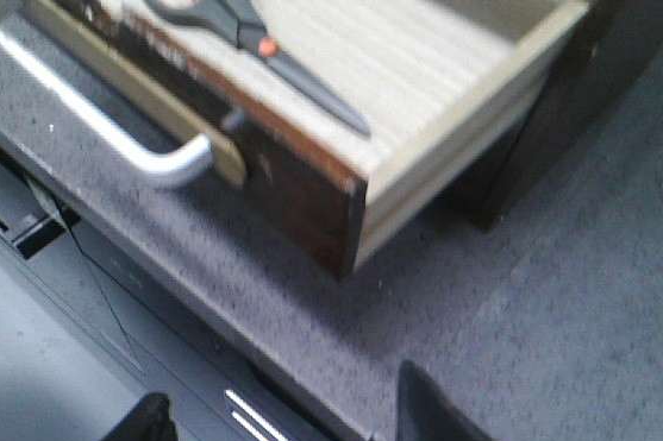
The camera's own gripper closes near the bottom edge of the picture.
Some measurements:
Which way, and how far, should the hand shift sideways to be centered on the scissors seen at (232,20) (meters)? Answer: left: 0.031 m
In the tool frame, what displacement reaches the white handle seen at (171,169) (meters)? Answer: left: 0.050 m / up: 0.023 m / forward: 0.155 m
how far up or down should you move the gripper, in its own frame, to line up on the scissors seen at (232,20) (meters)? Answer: up: 0.087 m
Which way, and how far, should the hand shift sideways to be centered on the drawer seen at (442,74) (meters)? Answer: right: 0.083 m
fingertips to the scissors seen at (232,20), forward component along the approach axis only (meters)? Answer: roughly 0.259 m
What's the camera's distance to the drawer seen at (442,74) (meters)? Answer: roughly 0.318 m
